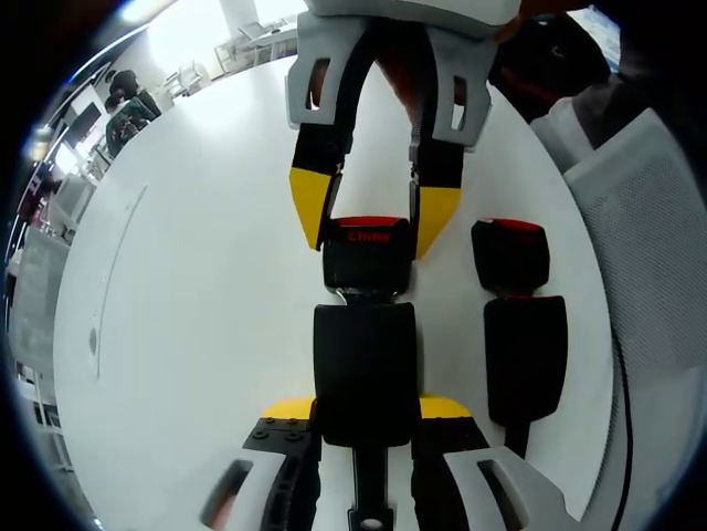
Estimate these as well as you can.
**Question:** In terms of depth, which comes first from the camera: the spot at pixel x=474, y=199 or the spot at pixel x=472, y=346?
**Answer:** The spot at pixel x=472, y=346.

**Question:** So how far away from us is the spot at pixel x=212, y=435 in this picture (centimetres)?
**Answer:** ~11.8 cm.

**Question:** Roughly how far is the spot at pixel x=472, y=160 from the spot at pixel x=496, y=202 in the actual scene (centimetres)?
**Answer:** ~5.0 cm.

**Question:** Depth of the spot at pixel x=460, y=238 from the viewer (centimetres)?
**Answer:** ~15.4 cm.

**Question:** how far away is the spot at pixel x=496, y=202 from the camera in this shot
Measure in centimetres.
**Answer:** ~16.3 cm.

